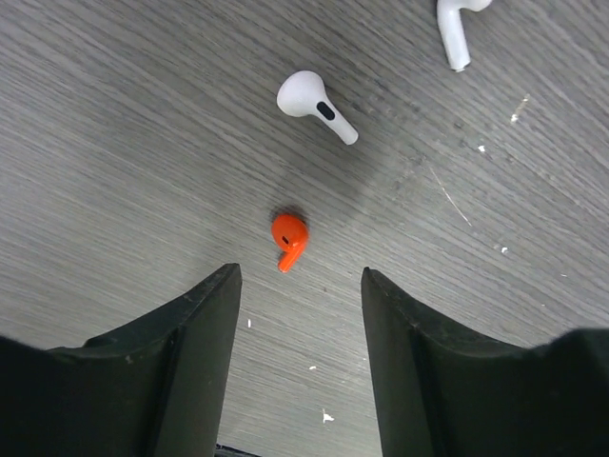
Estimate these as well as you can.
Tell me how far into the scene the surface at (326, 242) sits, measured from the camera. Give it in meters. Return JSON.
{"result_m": 0.173}

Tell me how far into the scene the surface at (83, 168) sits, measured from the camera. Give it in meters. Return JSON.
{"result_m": 0.155}

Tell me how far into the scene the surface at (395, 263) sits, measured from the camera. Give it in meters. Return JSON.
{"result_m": 0.179}

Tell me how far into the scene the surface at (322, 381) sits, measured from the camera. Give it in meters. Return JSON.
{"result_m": 0.248}

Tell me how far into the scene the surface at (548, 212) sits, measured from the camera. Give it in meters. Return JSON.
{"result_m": 0.156}

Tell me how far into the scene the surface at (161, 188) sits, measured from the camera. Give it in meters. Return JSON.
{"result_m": 0.159}

